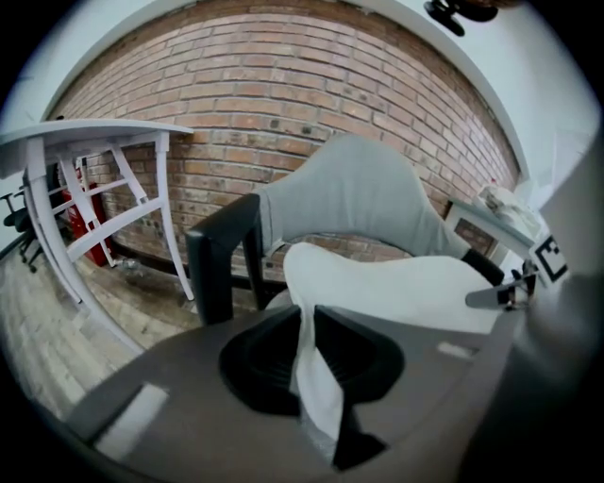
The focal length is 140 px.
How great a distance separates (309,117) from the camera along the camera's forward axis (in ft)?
1.28

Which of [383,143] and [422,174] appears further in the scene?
[422,174]

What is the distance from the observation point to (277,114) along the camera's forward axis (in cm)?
38.1

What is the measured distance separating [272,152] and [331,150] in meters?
0.25

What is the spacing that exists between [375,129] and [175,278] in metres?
1.21

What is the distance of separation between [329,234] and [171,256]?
33.72 inches

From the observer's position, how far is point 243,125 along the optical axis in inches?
15.32

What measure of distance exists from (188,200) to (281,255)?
48.0 cm

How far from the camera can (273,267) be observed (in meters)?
0.69

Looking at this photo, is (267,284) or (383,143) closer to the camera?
(383,143)

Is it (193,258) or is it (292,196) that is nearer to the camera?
(193,258)

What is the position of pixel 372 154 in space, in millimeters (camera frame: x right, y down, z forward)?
(175, -213, 310)

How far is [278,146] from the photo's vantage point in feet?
1.42

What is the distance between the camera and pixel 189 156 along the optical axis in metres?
0.41

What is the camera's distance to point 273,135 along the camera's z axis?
1.360 feet

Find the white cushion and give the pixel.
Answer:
[396, 288]

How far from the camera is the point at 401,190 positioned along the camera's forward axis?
328 millimetres

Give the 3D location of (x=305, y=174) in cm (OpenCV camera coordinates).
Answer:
(0.4, -12.3, 25.9)
